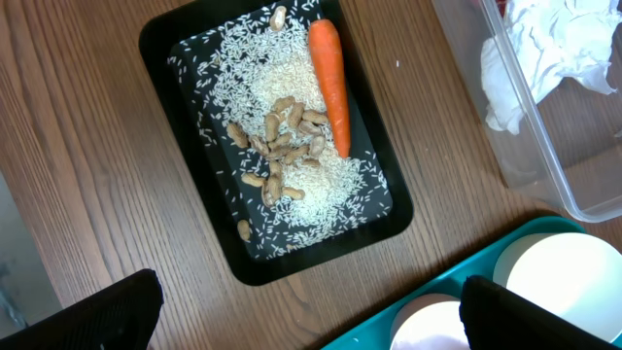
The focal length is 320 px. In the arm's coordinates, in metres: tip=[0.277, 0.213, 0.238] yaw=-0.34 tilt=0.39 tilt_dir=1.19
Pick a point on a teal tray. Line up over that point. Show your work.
Teal tray: at (370, 335)
Going straight down, the gripper lands at: (306, 193)
Gap right in the picture ≈ 0.073 m
Gap up in the picture ≈ -0.159 m
Picture right, in the arm's axes = (cos(yaw), sin(yaw)) = (cos(-0.34), sin(-0.34)) = (0.943, -0.333)
Picture up, in the arm's axes = (-sin(yaw), cos(yaw)) = (0.333, 0.943)
Move = gap right · picture right + gap up · picture up = 0.073 · (0.943, -0.333) + (-0.159) · (0.333, 0.943) = (0.016, -0.174) m
Target = tip + move = (0.277, 0.213) + (0.016, -0.174) = (0.293, 0.039) m
Distance to move = √(0.016² + (-0.174)²) = 0.175 m
Lined up already (within 0.02 m)? 0.175 ≥ 0.02, so no
